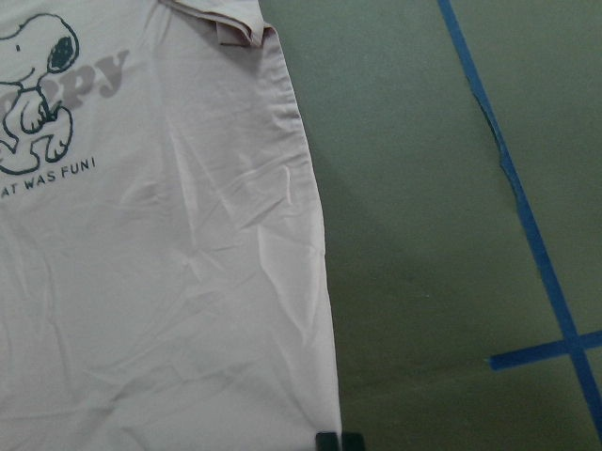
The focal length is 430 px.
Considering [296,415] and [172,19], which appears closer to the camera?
[296,415]

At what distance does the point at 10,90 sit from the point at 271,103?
0.810 ft

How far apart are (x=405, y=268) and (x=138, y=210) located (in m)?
0.219

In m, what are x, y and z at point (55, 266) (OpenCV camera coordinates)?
(-0.208, 0.036, 0.366)

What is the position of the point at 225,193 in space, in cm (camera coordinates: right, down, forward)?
(-6.3, -2.5, 35.4)

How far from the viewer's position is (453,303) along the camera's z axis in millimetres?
307

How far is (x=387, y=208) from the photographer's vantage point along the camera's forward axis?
0.332 meters

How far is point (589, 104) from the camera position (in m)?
0.330

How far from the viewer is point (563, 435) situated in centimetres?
27.7

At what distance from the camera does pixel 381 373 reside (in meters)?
0.301

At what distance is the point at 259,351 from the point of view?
30.7 centimetres

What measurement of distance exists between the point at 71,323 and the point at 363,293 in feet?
0.768

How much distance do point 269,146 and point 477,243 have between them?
7.05 inches

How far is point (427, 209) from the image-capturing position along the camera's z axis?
32.7 centimetres

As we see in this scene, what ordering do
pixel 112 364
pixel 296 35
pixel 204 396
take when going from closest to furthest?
pixel 204 396, pixel 112 364, pixel 296 35

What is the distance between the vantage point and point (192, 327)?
0.325 meters

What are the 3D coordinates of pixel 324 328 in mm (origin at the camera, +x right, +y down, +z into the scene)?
(14, 69, 288)

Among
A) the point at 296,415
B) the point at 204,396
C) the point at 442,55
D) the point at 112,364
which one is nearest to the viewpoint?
the point at 296,415

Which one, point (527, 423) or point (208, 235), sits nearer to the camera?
point (527, 423)

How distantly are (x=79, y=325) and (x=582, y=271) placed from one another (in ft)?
1.242

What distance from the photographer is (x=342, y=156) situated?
348 mm

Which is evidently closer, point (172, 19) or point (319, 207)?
point (319, 207)

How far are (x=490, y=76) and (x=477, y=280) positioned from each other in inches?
6.50
